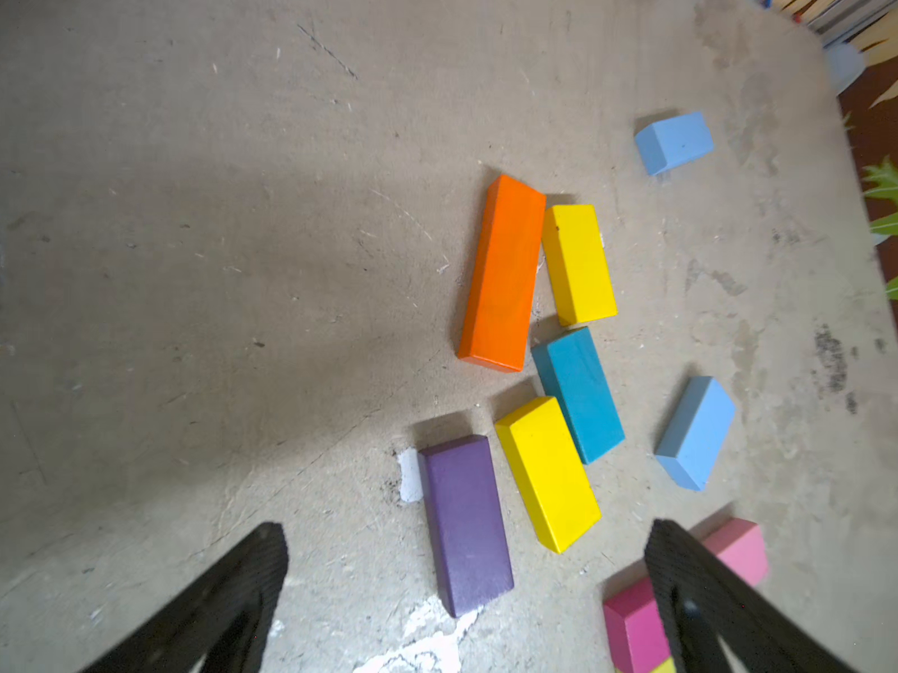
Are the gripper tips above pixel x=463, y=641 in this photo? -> Yes
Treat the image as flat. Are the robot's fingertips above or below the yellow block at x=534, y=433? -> Below
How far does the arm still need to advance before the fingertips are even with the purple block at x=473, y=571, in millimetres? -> 33 millimetres
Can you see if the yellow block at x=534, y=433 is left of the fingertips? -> No
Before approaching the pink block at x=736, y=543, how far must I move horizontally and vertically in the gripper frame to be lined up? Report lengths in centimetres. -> 15.7 centimetres to the right, then 11.9 centimetres down
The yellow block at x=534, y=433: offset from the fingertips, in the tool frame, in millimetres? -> 28 millimetres to the right, then 30 millimetres down, then 74 millimetres forward
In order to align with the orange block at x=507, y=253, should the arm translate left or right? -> Right
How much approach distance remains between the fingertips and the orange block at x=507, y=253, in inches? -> 4.6 inches
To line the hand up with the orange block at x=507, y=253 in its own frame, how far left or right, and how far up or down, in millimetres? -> 17 millimetres to the right, then 37 millimetres up
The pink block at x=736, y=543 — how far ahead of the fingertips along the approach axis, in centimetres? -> 8.4 centimetres
